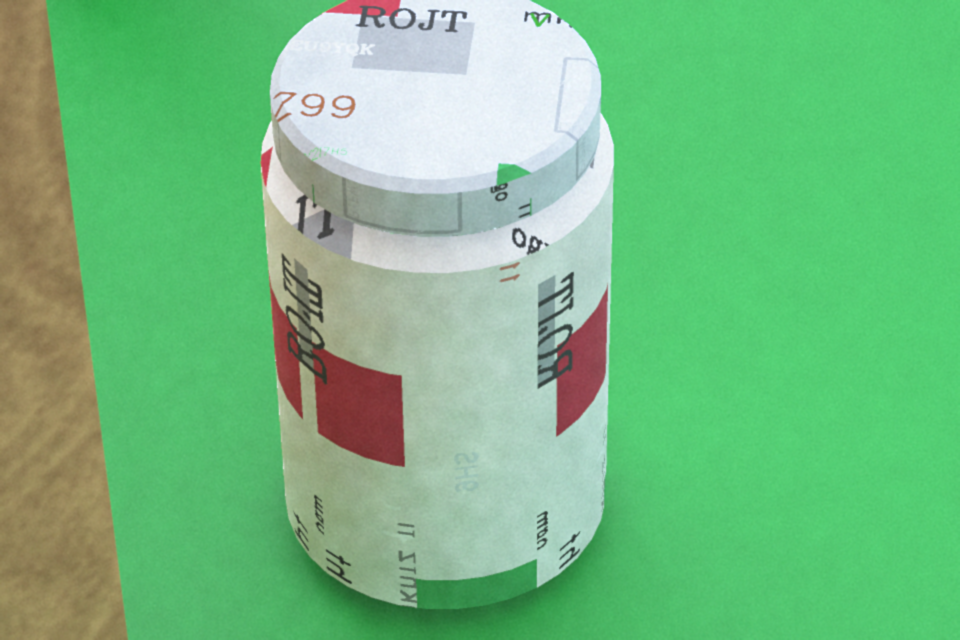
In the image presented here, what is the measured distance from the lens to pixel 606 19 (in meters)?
0.856

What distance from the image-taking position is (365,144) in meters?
0.627

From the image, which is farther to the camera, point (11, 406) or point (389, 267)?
point (389, 267)

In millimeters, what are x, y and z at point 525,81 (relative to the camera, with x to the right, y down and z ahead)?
(9, -47, 641)

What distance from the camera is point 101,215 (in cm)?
80.1

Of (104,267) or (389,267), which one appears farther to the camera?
(104,267)

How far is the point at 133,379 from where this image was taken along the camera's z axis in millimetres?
759

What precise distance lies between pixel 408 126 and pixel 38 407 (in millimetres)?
158

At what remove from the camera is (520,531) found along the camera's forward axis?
0.687 metres

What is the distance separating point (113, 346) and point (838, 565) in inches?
7.12

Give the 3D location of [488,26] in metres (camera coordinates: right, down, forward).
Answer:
(0.002, -0.059, 0.654)

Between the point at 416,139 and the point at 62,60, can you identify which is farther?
the point at 62,60

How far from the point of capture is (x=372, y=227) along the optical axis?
2.063 feet

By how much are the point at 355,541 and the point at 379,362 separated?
0.057m

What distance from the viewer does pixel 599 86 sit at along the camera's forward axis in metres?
0.642

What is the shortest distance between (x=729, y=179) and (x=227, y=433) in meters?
0.149

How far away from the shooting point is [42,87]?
454mm

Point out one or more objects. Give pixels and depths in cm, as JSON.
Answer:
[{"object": "jar", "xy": [440, 295], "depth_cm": 63.4}]
